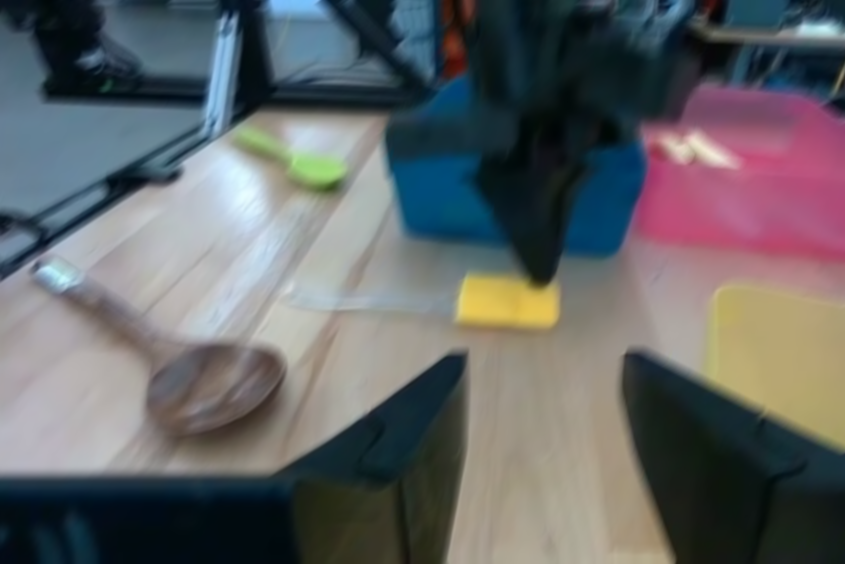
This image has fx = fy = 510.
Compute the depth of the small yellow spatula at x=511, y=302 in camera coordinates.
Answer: approximately 12.4 in
